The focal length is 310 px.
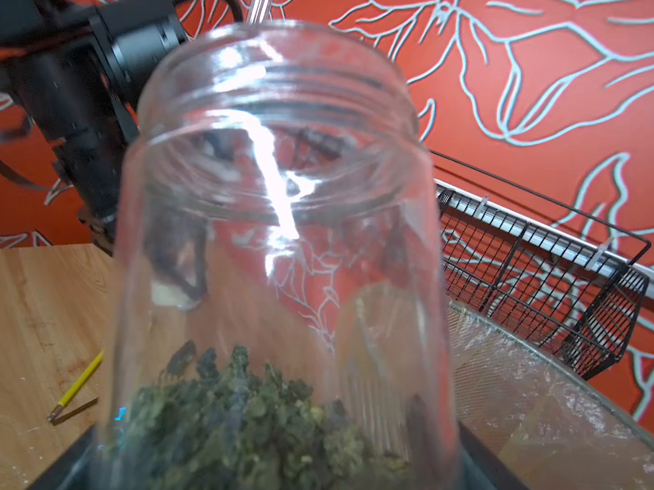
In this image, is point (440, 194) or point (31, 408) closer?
point (31, 408)

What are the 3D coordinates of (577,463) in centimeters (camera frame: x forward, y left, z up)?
(33.5, -22.4, -18.6)

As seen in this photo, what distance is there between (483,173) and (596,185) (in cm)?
13.2

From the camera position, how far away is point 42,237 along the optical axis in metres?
0.601

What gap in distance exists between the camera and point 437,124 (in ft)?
1.902

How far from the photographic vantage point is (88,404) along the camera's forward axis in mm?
373

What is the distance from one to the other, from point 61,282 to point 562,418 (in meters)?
0.747

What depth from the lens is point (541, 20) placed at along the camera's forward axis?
49.7 cm

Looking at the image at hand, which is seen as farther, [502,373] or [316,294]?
[502,373]

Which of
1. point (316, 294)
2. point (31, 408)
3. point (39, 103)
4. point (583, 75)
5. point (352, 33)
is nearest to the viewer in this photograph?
point (316, 294)

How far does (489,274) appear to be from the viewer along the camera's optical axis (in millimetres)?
561

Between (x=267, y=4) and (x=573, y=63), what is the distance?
2.145 ft

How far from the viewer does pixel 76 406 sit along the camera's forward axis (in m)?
0.364

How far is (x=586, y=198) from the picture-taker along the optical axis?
1.614 ft

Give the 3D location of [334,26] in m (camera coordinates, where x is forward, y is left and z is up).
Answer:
(0.672, -0.012, 0.444)

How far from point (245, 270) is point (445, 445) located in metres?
0.060

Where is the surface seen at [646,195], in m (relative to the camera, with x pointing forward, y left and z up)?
(0.464, -0.397, 0.060)

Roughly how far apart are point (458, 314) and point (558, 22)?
1.362ft

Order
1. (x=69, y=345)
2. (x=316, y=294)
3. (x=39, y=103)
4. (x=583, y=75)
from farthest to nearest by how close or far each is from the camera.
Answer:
(x=583, y=75) > (x=69, y=345) > (x=39, y=103) > (x=316, y=294)

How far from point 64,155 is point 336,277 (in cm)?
26.9

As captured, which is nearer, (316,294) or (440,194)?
(316,294)

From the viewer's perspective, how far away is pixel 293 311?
0.066 meters

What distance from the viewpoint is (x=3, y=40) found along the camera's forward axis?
0.584ft
